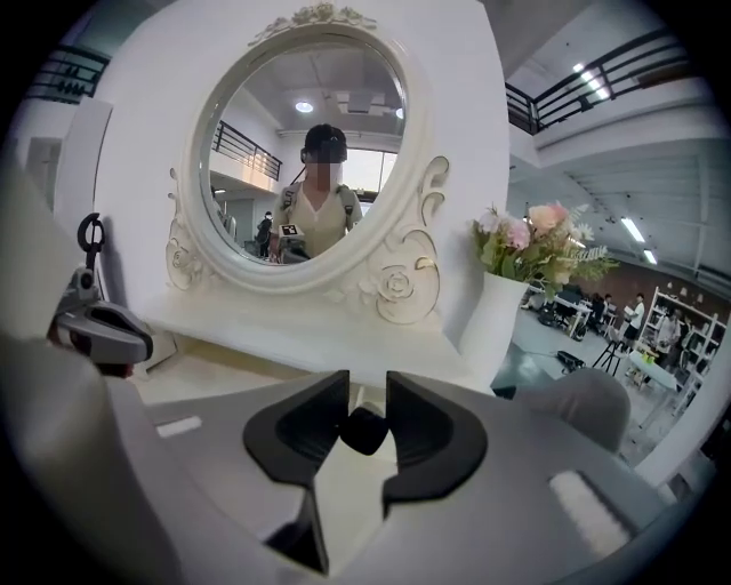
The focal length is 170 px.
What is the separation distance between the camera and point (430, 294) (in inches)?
12.05

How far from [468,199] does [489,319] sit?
8.52 inches

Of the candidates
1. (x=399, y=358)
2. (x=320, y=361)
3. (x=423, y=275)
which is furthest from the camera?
(x=423, y=275)

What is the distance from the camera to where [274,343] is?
245mm

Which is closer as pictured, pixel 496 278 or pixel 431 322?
pixel 496 278

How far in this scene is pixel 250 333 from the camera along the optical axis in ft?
0.841

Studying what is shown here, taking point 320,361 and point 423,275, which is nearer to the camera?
point 320,361

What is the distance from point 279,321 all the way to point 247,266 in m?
0.126

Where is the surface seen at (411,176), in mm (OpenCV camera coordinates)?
(69, -179, 244)

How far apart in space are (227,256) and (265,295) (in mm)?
113

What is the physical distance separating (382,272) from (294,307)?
0.186 m

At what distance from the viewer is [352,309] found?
32.4 cm

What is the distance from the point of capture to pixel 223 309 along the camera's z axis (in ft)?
1.065

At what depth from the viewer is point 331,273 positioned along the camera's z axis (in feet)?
0.959

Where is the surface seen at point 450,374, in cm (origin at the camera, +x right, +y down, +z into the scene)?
(12.2, 12.8, 22.7)

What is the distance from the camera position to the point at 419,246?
0.285 meters

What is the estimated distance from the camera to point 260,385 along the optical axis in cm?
25.7

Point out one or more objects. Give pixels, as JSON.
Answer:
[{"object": "oval mirror", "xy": [303, 159]}]
